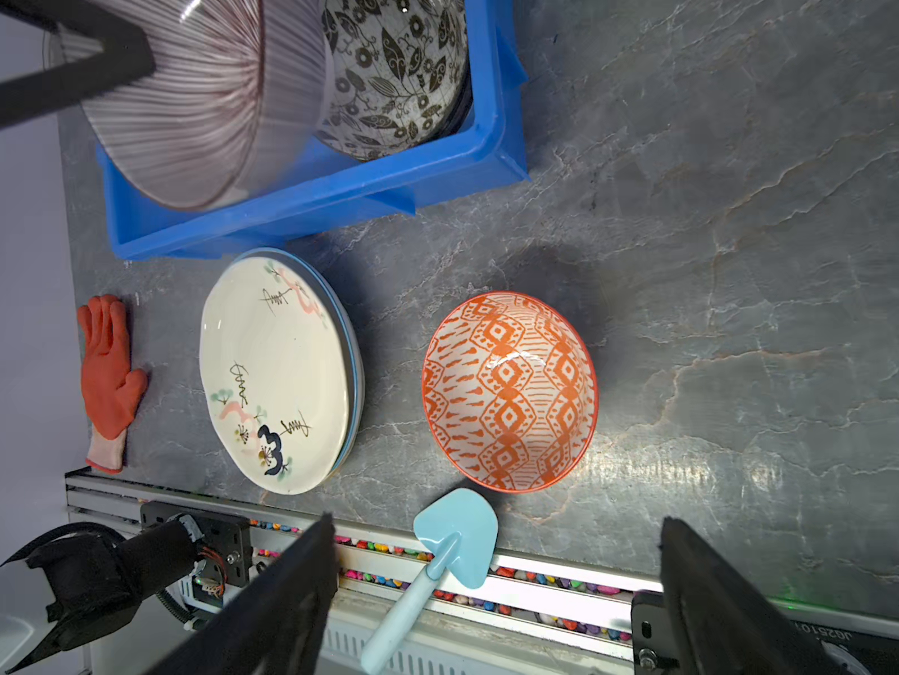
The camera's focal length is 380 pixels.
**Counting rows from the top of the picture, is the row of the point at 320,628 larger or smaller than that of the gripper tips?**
larger

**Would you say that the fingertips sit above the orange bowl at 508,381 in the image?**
no

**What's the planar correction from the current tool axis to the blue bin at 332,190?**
96 mm left; 53 mm up

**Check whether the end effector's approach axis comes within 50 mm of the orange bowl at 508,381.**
no

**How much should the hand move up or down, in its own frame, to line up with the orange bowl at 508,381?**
76 mm down

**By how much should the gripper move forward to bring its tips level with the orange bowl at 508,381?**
about 176 mm

